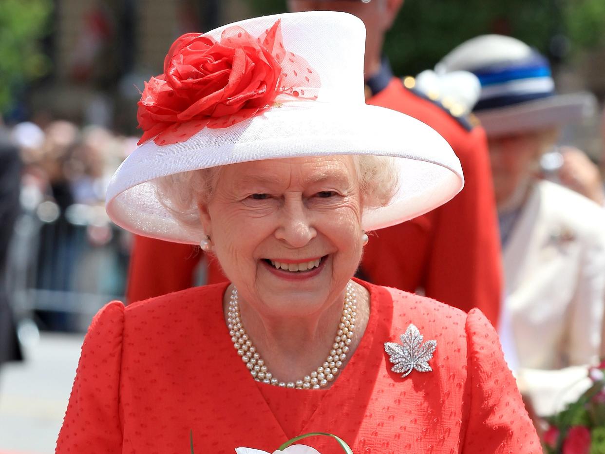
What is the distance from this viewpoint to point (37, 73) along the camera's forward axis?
5791cm

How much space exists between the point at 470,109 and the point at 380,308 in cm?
312

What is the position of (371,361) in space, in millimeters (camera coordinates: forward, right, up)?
(4332, 152, -296)

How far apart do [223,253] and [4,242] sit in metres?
9.32

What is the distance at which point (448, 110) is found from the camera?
6156 millimetres

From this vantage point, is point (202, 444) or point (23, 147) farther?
point (23, 147)

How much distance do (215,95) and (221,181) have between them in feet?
1.11

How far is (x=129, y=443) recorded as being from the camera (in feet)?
13.6

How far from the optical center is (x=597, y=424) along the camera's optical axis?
504 centimetres

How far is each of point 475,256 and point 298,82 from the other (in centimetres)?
197

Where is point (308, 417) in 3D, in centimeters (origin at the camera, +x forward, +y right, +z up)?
(418, 1, -40)

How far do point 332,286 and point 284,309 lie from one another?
4.9 inches

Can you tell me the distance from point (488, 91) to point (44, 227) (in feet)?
39.4

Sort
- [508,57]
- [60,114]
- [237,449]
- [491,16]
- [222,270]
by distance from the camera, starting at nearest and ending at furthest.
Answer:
[237,449] → [222,270] → [508,57] → [491,16] → [60,114]

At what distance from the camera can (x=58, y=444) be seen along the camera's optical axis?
423 cm

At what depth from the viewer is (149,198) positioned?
4.66m

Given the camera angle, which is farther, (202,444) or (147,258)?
(147,258)

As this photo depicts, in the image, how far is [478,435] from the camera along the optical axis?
13.7ft

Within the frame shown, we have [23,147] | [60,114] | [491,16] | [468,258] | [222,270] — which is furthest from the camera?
[60,114]

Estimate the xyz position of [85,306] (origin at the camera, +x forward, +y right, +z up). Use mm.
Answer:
(20266, -2232, -819)

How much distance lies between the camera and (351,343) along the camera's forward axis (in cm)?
444

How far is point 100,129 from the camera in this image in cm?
2355

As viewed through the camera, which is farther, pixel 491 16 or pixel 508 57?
pixel 491 16
